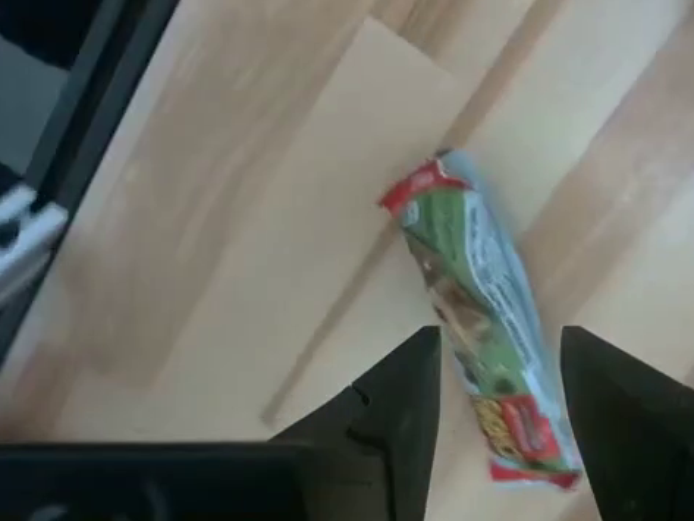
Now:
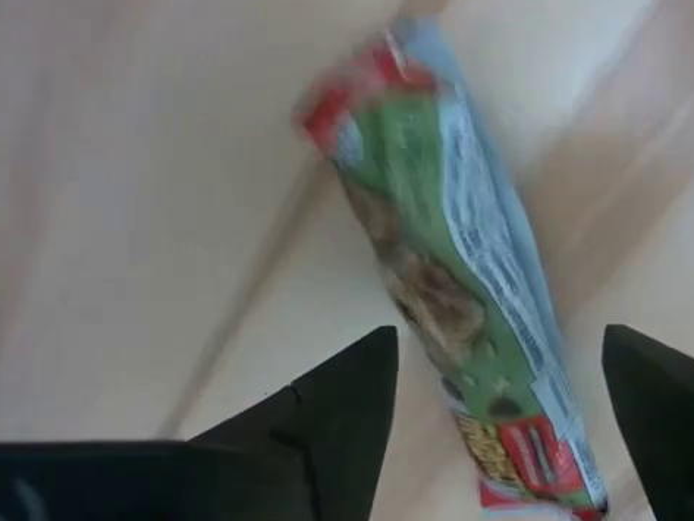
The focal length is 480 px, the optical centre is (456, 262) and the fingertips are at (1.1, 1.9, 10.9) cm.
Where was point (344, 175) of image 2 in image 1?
[406, 233]
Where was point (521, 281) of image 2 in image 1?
[516, 303]
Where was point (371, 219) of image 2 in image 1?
[422, 259]
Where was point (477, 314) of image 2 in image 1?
[485, 320]
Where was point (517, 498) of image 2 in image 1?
[515, 470]
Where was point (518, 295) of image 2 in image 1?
[513, 311]
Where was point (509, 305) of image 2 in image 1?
[507, 317]
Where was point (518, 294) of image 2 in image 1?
[514, 310]
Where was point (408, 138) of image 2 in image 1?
[445, 213]
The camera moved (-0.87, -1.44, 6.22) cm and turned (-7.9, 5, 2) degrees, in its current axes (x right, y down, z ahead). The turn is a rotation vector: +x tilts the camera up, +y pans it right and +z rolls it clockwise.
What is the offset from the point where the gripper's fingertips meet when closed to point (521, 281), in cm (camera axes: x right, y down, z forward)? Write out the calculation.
Same point in image 1: (516, 303)
Lens distortion: small
Without the rotation = (516, 303) rotated by (7.9, -5, -2) degrees = (474, 235)
Shift in x = 474 - 521 = -47 px
Pixels from centre = 474 - 456 = 18 px
Depth = (focal length * move right - pixels from centre * move ahead) / shift = (480 * (-0.87) - 18 * 6.22) / (-47) = (-417.6 - 111.96) / (-47) = -529.56 / (-47) = 11.3 cm
Right of the camera = (x - centre x) * depth / focal length = (521 - 456) * 11.3 / 480 = 1.5 cm
Down from the camera = (y - centre y) * depth / focal length = (281 - 262) * 11.3 / 480 = 0.4 cm
From the fingertips = (right, down, depth) - fingertips = (1.5, 0.4, 11.3) - (1.1, 1.9, 10.9) = (0.4, -1.5, 0.4) cm
Would the fingertips close on that exact spot? maybe
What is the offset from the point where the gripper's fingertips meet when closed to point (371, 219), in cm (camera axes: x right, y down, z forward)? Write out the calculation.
Same point in image 1: (422, 259)
Lens distortion: small
Without the rotation = (422, 259) rotated by (7.9, -5, -2) degrees = (378, 194)
Shift in y = 194 - 219 = -25 px
Pixels from centre = 194 - 262 = -68 px
Depth = (focal length * move down - pixels from centre * move ahead) / shift = (480 * (-1.44) - (-68) * 6.22) / (-25) = (-691.2 - (-422.96)) / (-25) = -268.24 / (-25) = 10.7 cm
Right of the camera = (x - centre x) * depth / focal length = (371 - 456) * 10.7 / 480 = -1.9 cm
Down from the camera = (y - centre y) * depth / focal length = (219 - 262) * 10.7 / 480 = -1.0 cm
From the fingertips = (right, down, depth) - fingertips = (-1.9, -1.0, 10.7) - (1.1, 1.9, 10.9) = (-3.0, -2.9, -0.2) cm
Would the fingertips close on that exact spot? no
